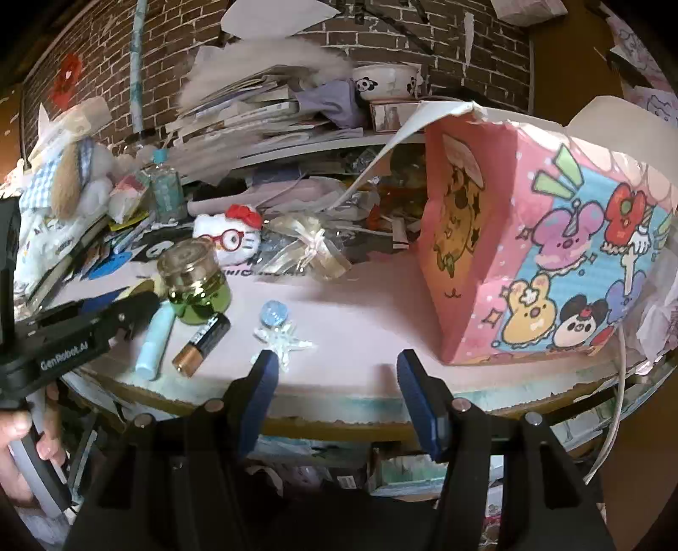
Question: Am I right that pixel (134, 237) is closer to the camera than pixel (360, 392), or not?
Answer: no

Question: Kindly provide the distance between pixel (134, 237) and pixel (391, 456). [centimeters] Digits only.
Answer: 40.1

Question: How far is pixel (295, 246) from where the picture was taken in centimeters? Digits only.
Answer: 20.7

